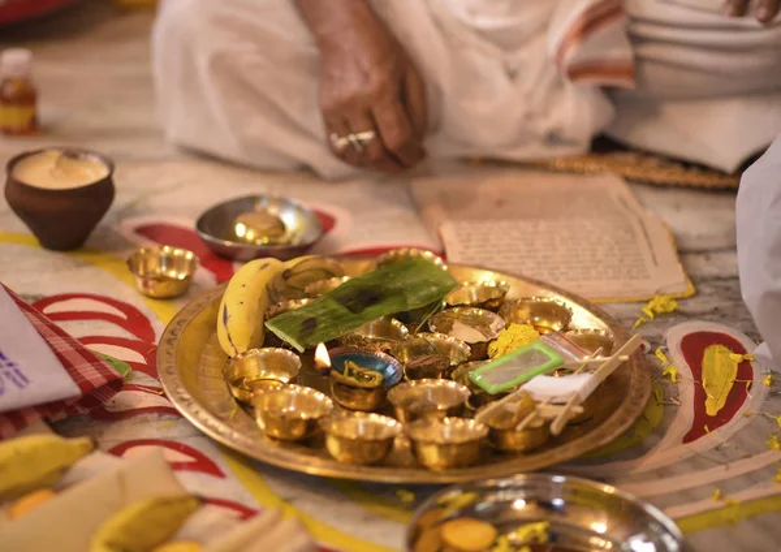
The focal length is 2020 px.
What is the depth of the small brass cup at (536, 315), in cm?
151.4
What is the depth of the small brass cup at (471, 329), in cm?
148.3
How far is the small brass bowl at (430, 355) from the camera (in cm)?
144.6
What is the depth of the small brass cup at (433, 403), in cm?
138.8
